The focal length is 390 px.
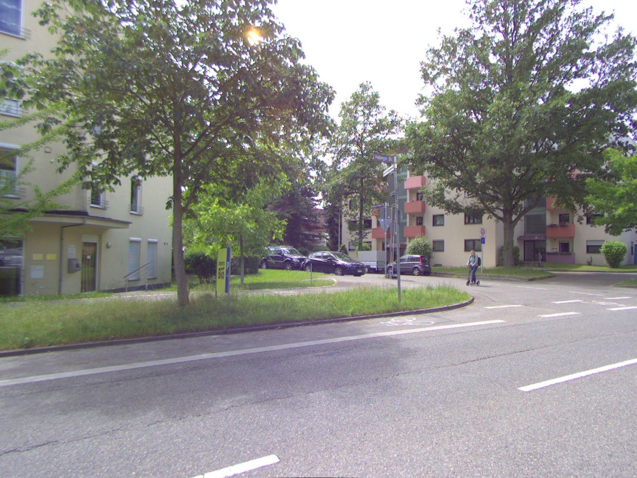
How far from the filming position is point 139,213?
20.5 m

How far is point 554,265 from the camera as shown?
1345 inches

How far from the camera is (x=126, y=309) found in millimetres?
8202

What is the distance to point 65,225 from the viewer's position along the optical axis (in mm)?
15671

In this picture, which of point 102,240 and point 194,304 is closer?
point 194,304

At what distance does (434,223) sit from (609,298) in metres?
30.4

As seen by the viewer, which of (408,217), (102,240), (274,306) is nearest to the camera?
(274,306)

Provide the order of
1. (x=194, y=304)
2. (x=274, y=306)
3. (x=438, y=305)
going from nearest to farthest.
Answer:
(x=194, y=304) < (x=274, y=306) < (x=438, y=305)

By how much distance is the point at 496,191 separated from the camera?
104 feet

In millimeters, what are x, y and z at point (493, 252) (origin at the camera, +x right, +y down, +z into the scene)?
(17181, 1296, 38463)

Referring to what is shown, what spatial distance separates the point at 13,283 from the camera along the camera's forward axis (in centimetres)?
1735

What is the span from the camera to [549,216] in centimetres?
4081

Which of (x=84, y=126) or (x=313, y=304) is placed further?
(x=313, y=304)

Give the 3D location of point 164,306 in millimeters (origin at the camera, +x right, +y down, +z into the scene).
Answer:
(-3296, 1391, 8354)

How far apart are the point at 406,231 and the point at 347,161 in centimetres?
1432

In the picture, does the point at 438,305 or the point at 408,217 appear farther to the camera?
the point at 408,217

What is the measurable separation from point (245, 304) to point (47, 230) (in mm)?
10813

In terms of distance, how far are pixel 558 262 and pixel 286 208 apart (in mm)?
29045

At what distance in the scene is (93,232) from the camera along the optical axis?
17427 millimetres

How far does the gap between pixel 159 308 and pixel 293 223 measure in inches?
1844

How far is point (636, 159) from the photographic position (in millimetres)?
19664

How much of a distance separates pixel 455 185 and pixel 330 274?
67.8 ft

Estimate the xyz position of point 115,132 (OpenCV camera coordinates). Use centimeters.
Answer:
(-418, -210, 809)
